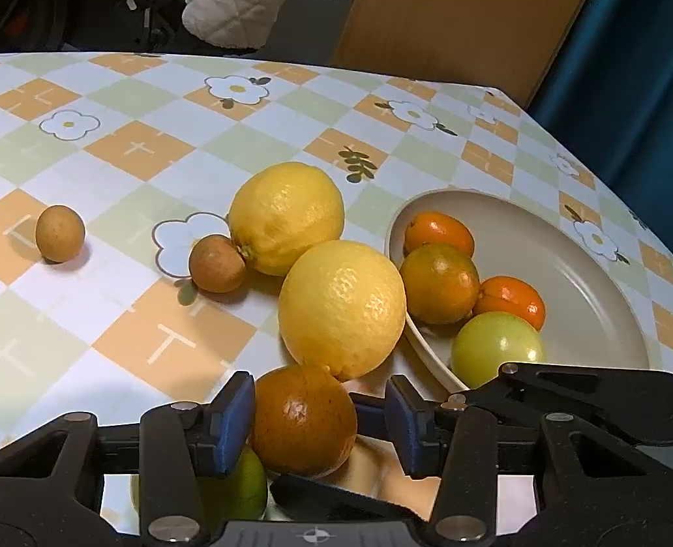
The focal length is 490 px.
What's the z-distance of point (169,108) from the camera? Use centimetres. 34.3 cm.
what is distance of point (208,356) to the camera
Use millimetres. 211 mm.
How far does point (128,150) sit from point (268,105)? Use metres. 0.142 m.
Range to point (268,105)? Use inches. 15.4 in.
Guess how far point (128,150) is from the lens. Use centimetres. 29.1 cm.
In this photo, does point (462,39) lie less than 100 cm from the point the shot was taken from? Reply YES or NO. YES.
